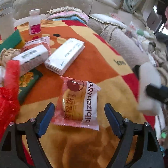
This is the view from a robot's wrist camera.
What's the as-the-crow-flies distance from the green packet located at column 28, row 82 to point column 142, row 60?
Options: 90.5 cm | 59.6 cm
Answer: 90.5 cm
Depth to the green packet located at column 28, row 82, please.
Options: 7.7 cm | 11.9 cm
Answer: 11.9 cm
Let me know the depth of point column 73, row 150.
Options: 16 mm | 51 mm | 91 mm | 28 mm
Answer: 91 mm
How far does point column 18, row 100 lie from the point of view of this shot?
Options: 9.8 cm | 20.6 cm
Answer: 9.8 cm
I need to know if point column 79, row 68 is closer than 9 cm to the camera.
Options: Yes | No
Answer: No
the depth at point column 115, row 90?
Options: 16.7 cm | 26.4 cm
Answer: 16.7 cm
